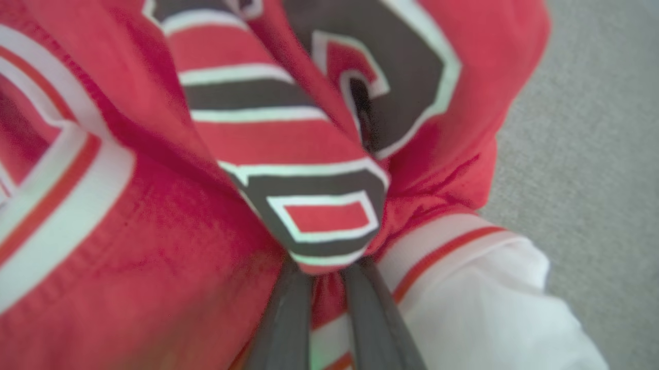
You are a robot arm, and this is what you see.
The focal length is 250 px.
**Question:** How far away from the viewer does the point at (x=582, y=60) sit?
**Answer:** Estimated at 0.111 m.

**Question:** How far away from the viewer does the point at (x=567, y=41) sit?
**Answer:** Estimated at 0.112 m.

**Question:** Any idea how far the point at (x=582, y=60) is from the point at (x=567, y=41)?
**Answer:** Around 0.011 m.

